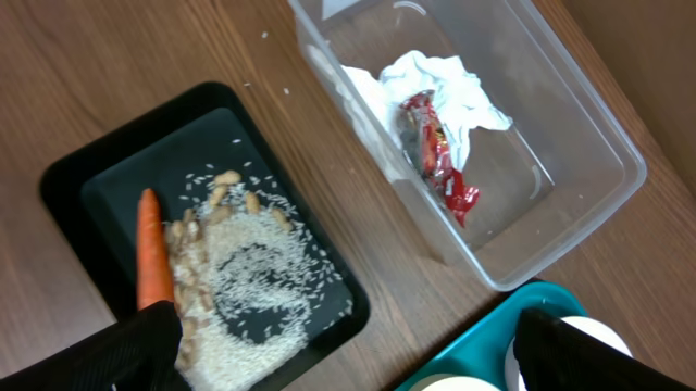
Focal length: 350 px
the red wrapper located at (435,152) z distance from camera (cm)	34.2
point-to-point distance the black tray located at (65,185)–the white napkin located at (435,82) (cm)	37.5
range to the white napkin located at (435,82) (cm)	37.7
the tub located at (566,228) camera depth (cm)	30.8
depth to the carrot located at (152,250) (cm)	31.8
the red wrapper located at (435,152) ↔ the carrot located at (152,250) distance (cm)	27.8
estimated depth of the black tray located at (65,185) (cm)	32.2
